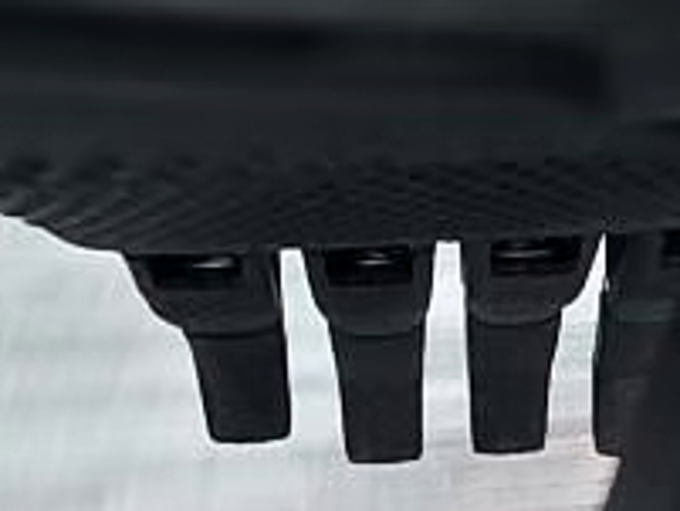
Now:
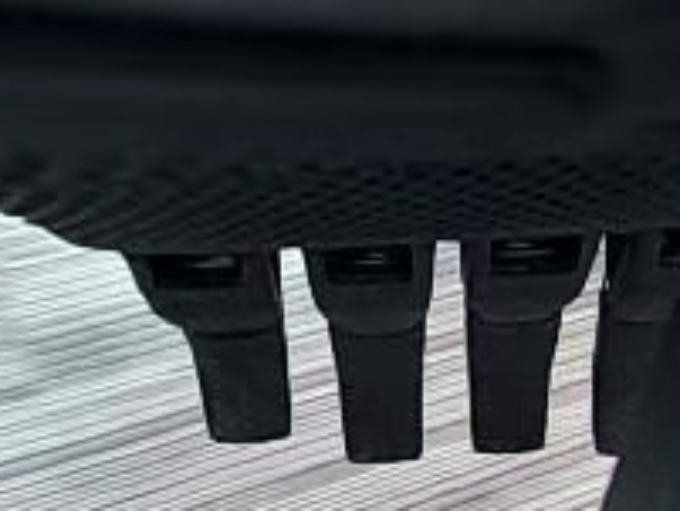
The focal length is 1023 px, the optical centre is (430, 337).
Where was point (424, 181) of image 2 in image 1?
on the gripper
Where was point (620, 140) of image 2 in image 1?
on the gripper
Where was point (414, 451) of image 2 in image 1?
on the gripper
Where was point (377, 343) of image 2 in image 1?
on the gripper
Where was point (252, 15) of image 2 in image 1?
on the gripper
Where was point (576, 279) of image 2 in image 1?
on the gripper
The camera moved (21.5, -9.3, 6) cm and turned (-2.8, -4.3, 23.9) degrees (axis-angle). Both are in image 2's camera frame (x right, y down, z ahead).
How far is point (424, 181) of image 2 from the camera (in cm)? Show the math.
In image 1: it moves with the camera, so can't triangulate
Estimated depth ≈ 7.9 cm
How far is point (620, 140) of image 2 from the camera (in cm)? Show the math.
In image 1: it moves with the camera, so can't triangulate
Estimated depth ≈ 7.2 cm
